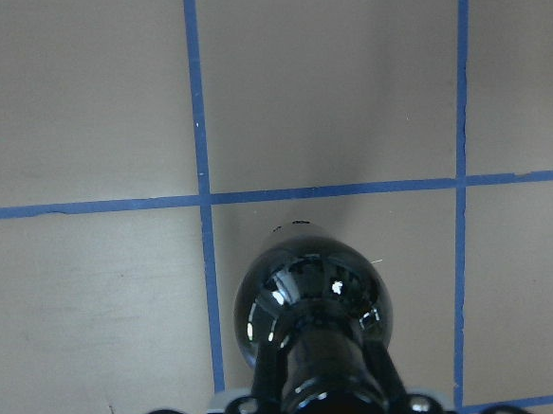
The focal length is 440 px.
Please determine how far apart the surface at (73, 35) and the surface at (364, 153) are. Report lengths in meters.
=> I'd say 0.271 m.
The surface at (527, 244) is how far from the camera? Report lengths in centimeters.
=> The depth is 42.9 cm.
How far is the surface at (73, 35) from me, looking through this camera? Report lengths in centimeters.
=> I'd say 37.3 cm.
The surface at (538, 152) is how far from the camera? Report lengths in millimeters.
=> I'd say 417 mm.
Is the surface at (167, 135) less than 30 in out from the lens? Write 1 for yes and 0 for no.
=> 1
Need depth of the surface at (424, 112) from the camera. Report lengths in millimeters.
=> Maybe 403 mm.
